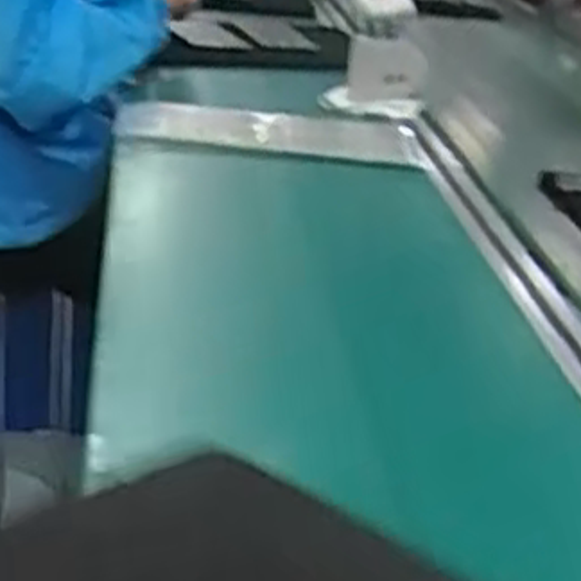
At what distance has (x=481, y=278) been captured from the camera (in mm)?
1388

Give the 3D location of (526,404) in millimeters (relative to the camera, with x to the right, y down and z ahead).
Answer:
(296, 143, 1502)

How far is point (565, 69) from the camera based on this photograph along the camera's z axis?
169.2cm

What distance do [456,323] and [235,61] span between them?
42.2 cm

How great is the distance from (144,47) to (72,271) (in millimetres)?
404

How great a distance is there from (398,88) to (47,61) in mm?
335

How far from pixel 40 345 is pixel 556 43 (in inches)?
32.11

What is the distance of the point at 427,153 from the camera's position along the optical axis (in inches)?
46.84

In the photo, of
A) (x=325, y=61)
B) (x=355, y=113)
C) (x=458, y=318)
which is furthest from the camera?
(x=458, y=318)

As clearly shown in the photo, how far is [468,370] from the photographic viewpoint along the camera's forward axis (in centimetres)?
153.4

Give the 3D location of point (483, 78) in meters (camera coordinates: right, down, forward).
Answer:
(0.269, -0.296, 1.701)

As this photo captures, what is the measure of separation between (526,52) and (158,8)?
67.4cm

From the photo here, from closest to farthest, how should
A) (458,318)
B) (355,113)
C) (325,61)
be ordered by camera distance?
(355,113), (325,61), (458,318)

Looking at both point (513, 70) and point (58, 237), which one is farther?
point (513, 70)

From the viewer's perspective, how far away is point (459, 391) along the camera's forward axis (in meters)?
1.57

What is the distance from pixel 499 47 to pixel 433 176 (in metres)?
0.49

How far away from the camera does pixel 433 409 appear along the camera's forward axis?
5.255 ft

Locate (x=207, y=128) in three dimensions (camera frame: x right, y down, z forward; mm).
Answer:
(-82, -159, 1184)

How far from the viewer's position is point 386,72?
44.35 inches

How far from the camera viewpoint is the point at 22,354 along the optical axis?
64.64 inches

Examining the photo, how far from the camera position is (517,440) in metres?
1.54
